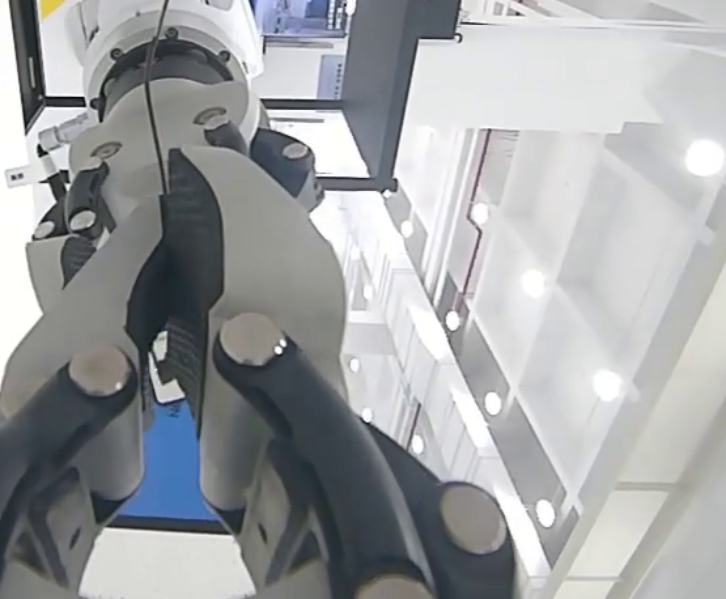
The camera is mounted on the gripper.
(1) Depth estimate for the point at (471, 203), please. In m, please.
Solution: approximately 4.145 m
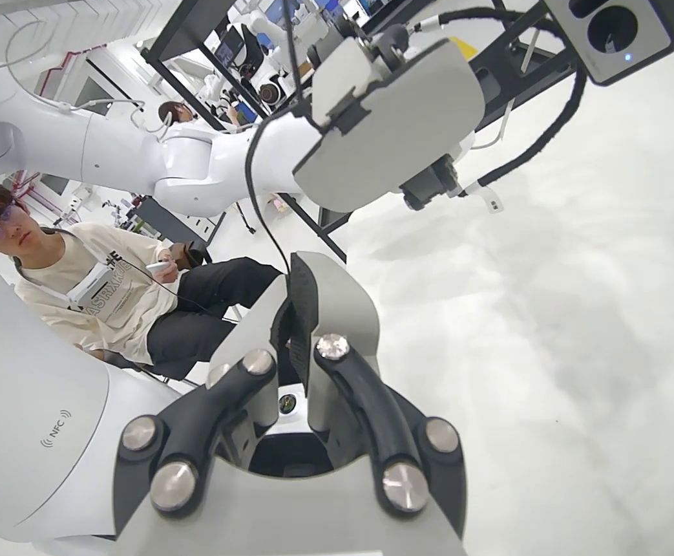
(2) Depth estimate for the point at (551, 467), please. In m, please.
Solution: approximately 0.207 m
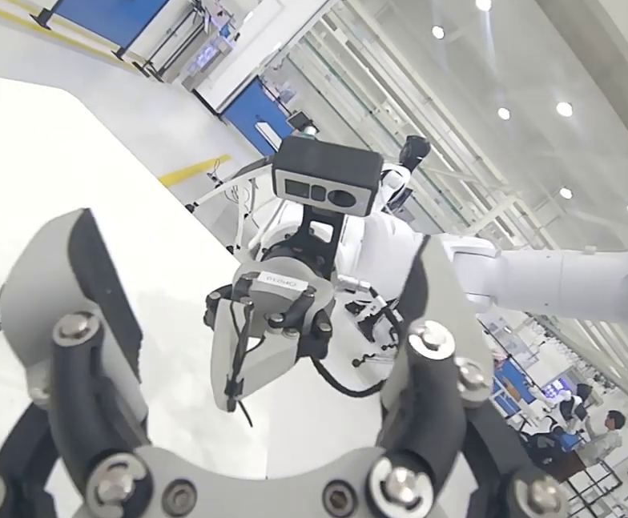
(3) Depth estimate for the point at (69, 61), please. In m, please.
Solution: approximately 2.544 m
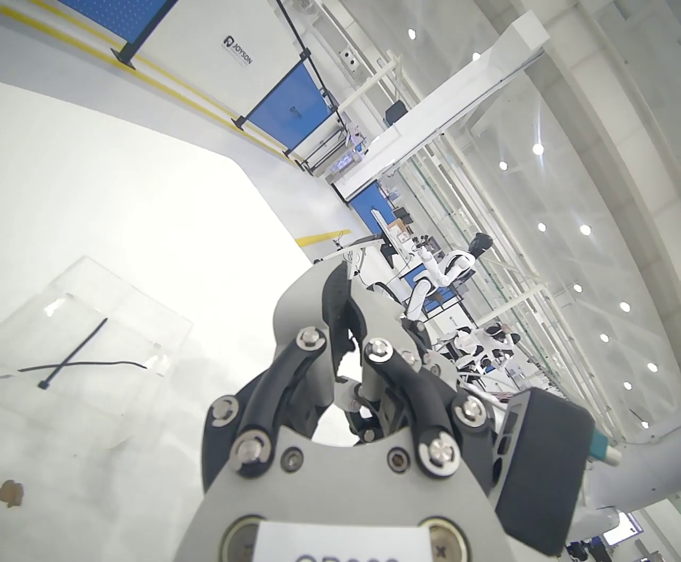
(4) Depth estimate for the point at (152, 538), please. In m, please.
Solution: approximately 0.146 m
